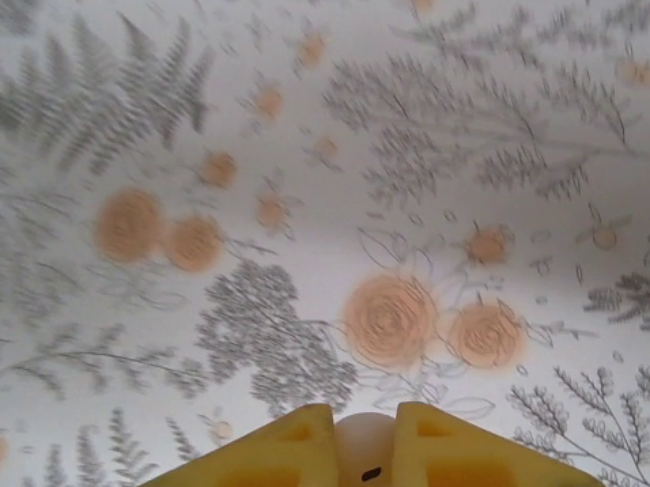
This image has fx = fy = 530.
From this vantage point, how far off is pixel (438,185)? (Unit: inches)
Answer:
It's 9.5 inches away.
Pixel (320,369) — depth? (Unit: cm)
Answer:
24.0 centimeters from the camera.
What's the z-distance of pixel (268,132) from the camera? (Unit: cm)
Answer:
Maybe 27.2 centimeters.
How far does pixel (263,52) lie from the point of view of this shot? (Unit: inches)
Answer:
Approximately 11.1 inches.
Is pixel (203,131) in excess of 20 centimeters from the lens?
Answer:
yes
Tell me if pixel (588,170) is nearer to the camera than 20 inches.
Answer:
yes
